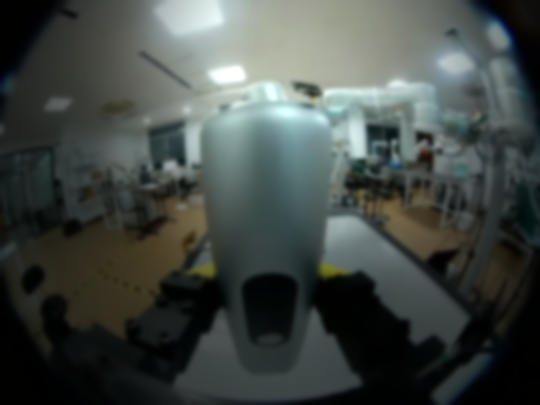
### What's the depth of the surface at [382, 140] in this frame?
Estimated at 16.2 ft.

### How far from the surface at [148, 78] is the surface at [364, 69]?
Around 12.5 ft, point to point.

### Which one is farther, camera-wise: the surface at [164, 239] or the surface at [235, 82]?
Probably the surface at [235, 82].

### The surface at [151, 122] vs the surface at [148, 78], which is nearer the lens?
The closer one is the surface at [148, 78].

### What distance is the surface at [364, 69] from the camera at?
7.6 ft, roughly.

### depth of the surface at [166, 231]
The surface at [166, 231] sits about 8.1 ft away.

